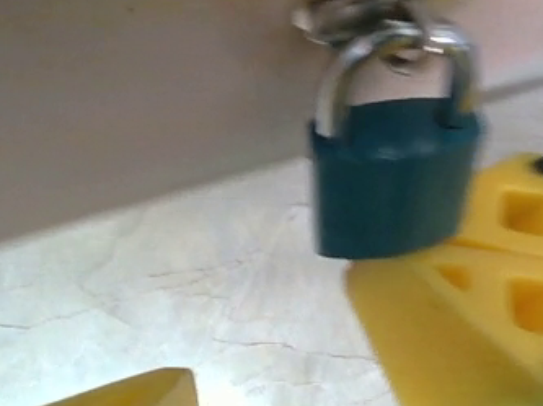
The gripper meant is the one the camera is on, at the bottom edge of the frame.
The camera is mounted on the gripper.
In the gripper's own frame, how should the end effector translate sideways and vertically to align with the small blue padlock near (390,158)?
right by 0.1 in, up by 1.3 in
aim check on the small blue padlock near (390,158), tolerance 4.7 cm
yes
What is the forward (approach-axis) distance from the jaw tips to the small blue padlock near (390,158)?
~0.4 in
